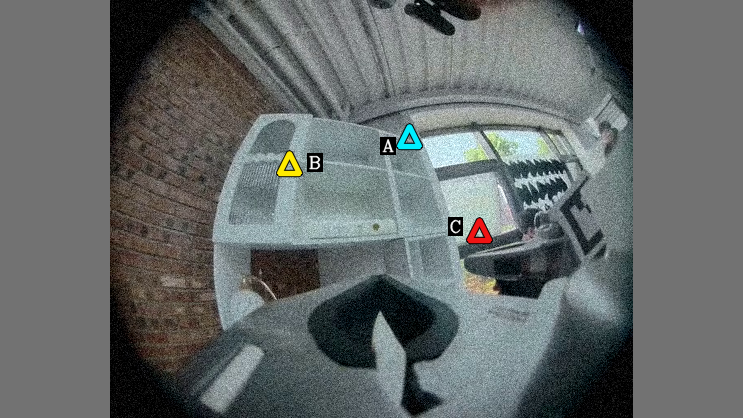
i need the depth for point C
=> 1066 mm
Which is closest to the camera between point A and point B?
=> Point B
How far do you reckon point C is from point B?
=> 1621 mm
